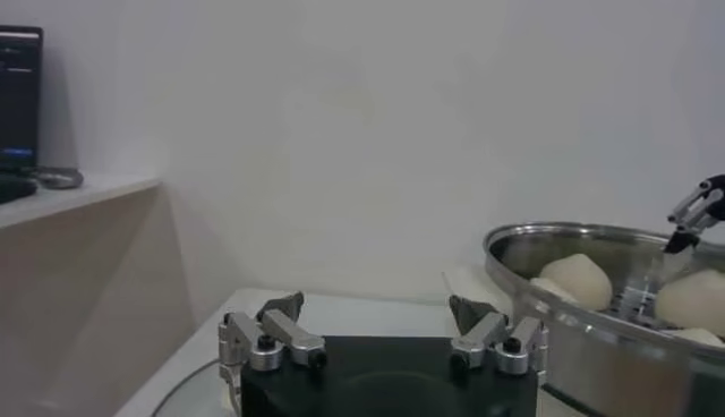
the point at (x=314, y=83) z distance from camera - 63.6 cm
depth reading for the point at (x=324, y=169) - 66.5 cm
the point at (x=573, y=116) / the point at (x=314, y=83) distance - 43.0 cm
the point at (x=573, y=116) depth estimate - 60.0 cm
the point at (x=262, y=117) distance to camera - 65.9 cm
